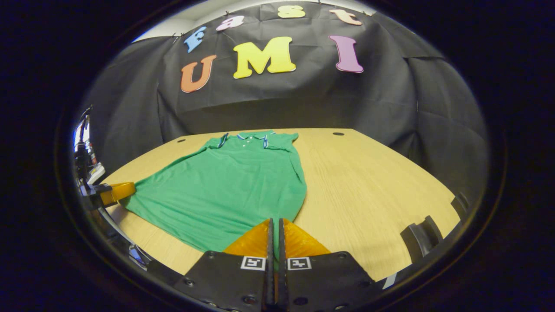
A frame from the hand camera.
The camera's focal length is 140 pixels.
**Question:** Estimate depth: the spot at pixel 365,146. Use mm.
**Answer:** The camera is 430 millimetres from the spot at pixel 365,146.

**Question:** What is the distance between the spot at pixel 192,206 and the spot at pixel 262,244, measured point to point in mm?
**Answer:** I'd say 175 millimetres.

**Question:** Give me the depth of the spot at pixel 181,225. Use mm.
**Answer:** Estimated at 149 millimetres.

**Question:** If I'm looking through this camera, how far away is the spot at pixel 353,204 in mm?
**Answer:** Somewhere near 193 millimetres.

**Question:** What is the depth separation between the spot at pixel 192,206 and the spot at pixel 361,157, the farther of the two in mm?
**Answer:** 158 millimetres more distance.

**Question:** camera distance: the spot at pixel 367,187 less than the spot at pixel 262,244?
**Answer:** Nope

**Question:** So how far is the spot at pixel 181,225 from the spot at pixel 353,204 in mm?
**Answer:** Estimated: 276 millimetres.

